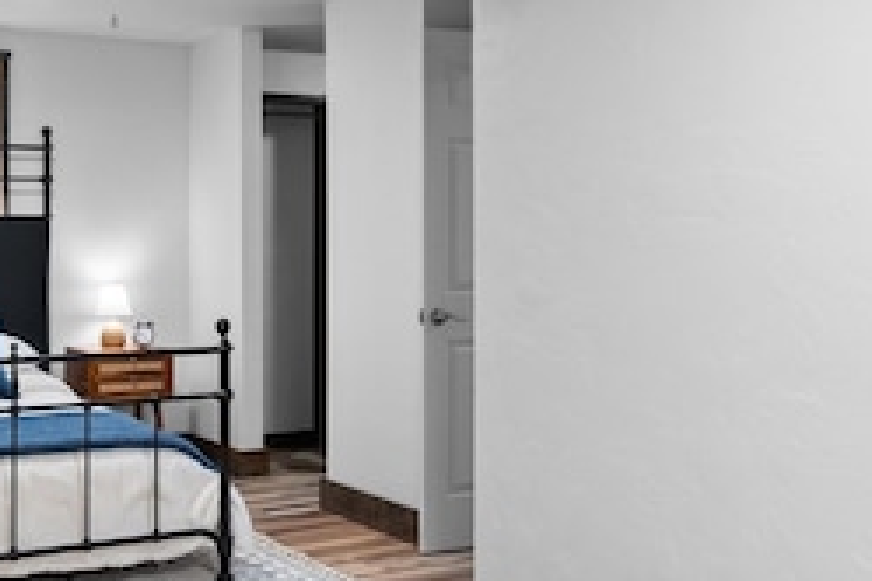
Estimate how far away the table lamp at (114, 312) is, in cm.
695.7
